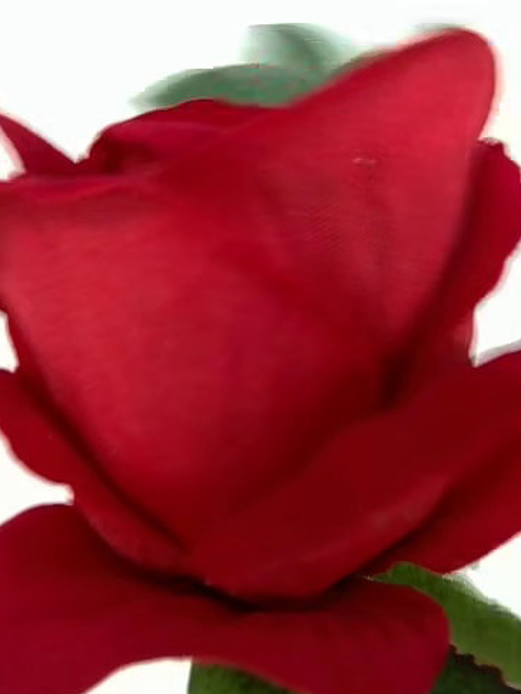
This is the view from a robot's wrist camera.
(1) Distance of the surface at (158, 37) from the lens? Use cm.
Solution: 24.4 centimeters
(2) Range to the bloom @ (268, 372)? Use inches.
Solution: 5.6 inches
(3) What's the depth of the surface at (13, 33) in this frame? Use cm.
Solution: 23.6 centimeters
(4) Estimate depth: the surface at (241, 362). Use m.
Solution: 0.140 meters
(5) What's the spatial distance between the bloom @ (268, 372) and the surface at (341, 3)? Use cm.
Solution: 19.8 centimeters
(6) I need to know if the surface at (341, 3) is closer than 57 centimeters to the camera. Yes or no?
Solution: Yes
